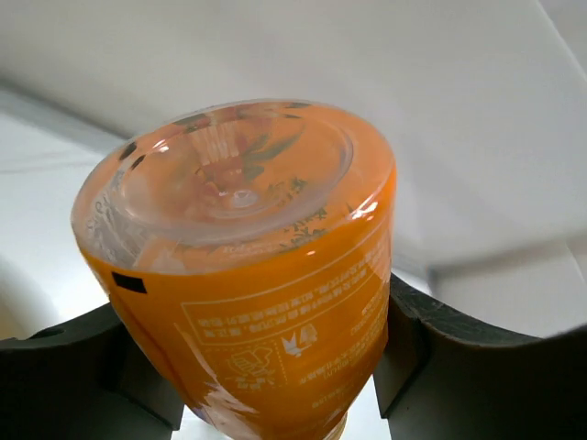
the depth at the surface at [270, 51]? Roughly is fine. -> Around 39 cm.
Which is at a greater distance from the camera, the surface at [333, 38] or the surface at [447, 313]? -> The surface at [333, 38].
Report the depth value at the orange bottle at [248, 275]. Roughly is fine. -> Around 6 cm.
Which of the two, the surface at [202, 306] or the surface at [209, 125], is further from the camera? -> The surface at [209, 125].
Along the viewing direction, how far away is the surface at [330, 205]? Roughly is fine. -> Around 7 cm.
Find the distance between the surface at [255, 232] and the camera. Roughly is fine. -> Around 7 cm.
